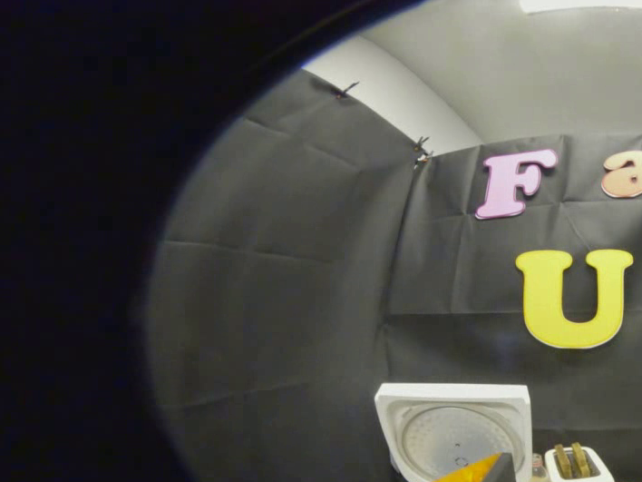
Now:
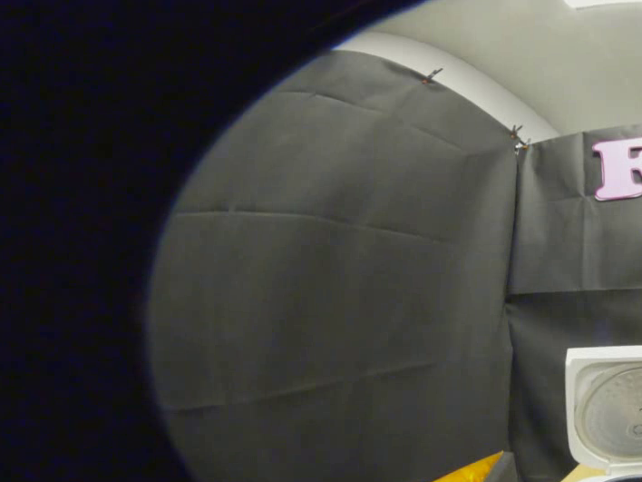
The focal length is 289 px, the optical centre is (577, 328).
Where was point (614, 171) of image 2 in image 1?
[498, 187]
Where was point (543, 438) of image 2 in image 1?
hidden
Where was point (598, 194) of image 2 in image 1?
[479, 212]
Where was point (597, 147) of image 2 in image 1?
[488, 162]
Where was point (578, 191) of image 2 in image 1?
[461, 209]
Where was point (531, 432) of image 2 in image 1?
hidden
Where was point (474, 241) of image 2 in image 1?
[354, 260]
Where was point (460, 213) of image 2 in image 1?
[343, 232]
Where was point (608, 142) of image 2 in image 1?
[501, 156]
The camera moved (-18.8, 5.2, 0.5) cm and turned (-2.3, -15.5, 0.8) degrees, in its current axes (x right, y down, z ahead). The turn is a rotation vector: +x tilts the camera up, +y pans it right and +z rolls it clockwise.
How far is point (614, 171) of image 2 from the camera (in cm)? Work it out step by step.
Match in image 1: (498, 187)
Lens distortion: too large to triangulate
Depth by eye: about 95.9 cm
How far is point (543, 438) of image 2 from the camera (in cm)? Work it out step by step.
Match in image 1: hidden, so can't triangulate
Depth by eye: about 109.7 cm
